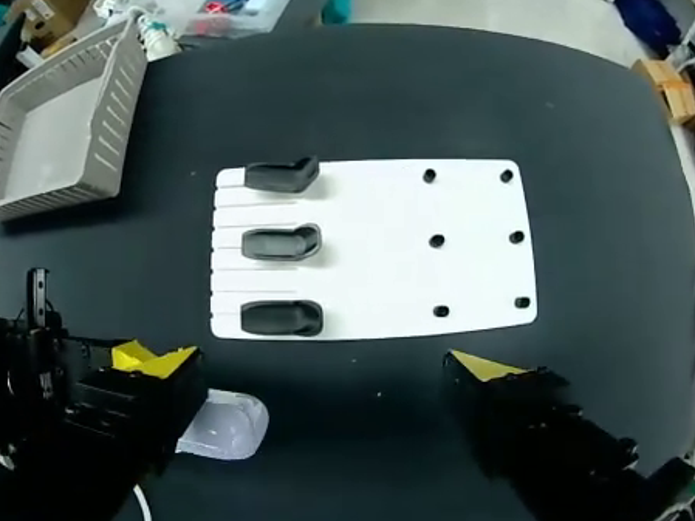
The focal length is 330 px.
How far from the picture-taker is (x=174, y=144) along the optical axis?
1.014ft

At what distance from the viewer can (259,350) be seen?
0.28 meters

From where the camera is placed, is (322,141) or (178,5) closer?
(322,141)

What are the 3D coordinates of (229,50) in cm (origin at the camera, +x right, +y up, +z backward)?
(-14.4, 26.3, -32.7)

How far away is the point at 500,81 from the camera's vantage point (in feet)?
1.03

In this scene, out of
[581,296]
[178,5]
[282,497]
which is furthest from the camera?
[178,5]

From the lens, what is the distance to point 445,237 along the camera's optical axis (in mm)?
282

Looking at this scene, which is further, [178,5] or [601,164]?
[178,5]

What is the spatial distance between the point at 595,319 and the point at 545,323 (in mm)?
73

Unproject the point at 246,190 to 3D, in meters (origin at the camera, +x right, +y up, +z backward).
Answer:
(-0.094, 0.065, -0.290)

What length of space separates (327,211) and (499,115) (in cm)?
22.0

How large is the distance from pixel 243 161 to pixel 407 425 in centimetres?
29.9

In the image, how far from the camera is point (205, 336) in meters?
0.28

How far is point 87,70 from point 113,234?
0.29 m

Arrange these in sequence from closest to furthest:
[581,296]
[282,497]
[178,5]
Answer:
1. [282,497]
2. [581,296]
3. [178,5]

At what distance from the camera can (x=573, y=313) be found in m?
0.28

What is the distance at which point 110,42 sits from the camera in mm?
280

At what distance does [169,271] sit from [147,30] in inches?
26.90

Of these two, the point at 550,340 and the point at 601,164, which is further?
the point at 601,164

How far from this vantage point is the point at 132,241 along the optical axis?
0.29 meters

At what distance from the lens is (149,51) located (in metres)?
0.56

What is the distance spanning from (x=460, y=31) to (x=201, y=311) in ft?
1.47

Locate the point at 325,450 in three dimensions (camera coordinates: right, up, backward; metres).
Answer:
(-0.017, -0.178, -0.267)
